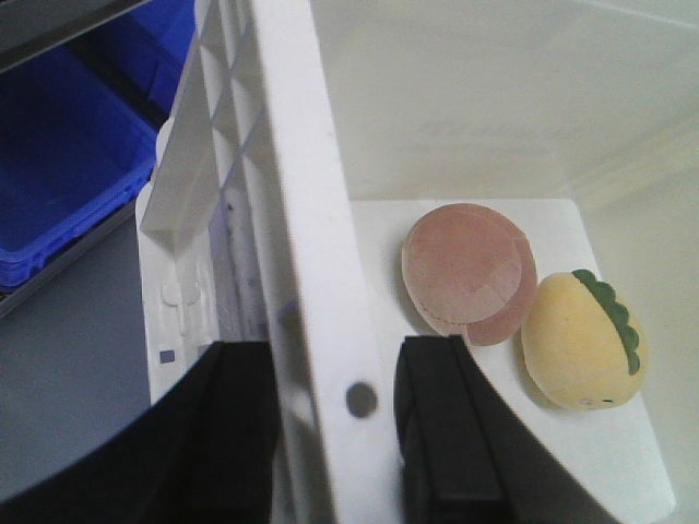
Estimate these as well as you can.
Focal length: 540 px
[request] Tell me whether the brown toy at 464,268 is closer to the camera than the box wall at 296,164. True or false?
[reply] False.
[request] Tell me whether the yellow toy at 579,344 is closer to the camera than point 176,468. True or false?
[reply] False.
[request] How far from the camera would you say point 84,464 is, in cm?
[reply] It's about 6.9 centimeters away.
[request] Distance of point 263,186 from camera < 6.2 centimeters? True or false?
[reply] False.
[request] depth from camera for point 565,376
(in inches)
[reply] 13.3 inches, roughly.
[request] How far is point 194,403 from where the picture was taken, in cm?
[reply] 8.3 centimeters.
